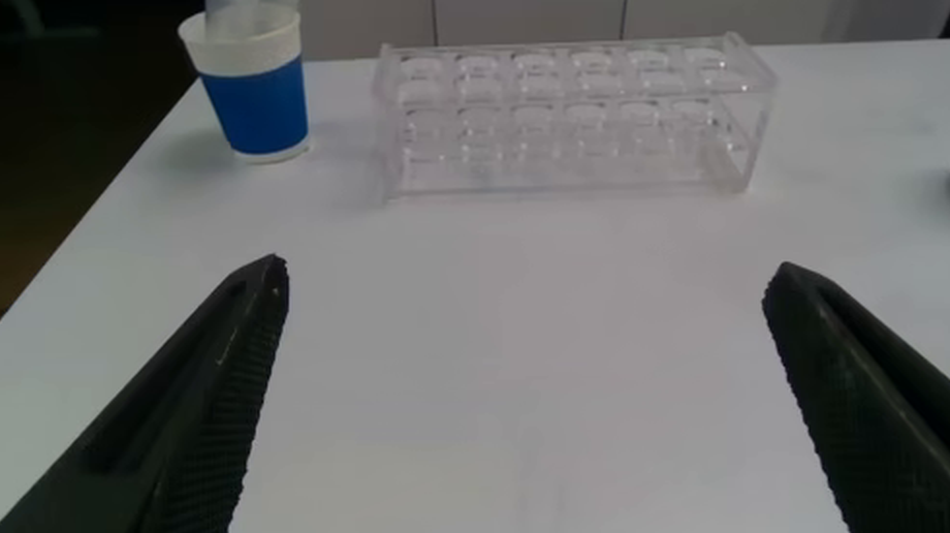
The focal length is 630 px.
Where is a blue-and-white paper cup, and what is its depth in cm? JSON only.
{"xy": [249, 68], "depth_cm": 40.2}
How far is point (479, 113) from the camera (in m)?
0.377
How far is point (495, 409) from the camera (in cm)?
28.1
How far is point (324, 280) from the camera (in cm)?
35.3
